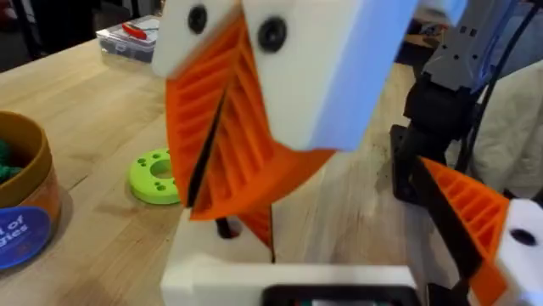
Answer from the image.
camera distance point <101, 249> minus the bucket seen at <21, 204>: 2 inches.
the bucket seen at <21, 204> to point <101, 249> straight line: 3 inches.
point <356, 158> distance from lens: 19 inches.
